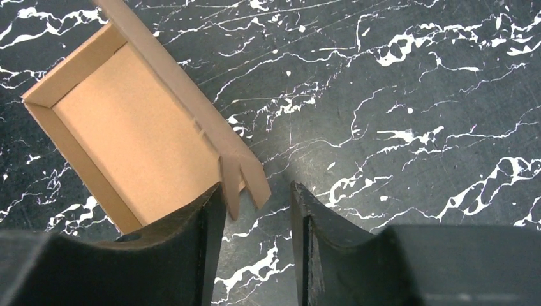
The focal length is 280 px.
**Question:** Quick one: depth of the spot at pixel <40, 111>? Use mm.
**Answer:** 271

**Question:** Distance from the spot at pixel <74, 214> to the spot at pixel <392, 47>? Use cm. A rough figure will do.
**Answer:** 37

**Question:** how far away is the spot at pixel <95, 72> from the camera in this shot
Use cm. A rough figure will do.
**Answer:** 29

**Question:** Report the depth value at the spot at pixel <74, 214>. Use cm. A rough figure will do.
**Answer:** 28

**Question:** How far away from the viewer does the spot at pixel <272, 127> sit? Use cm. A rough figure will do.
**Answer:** 28

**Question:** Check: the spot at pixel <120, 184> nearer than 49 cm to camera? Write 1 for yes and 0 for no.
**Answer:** 1

